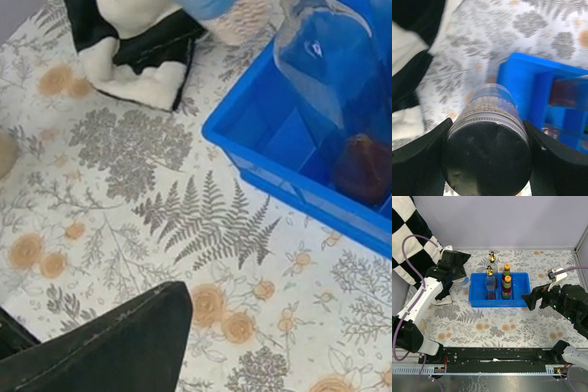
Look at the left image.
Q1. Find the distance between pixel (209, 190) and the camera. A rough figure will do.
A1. It's roughly 60 cm from the lens.

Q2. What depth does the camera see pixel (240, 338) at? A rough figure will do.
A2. It's 51 cm away.

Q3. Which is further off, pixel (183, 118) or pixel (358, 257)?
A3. It's pixel (183, 118).

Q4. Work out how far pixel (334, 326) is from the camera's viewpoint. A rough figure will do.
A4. The depth is 48 cm.

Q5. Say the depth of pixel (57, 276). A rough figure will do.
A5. The depth is 63 cm.

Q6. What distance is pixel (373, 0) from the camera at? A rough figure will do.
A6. Approximately 40 cm.

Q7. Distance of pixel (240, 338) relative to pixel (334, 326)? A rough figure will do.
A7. 8 cm

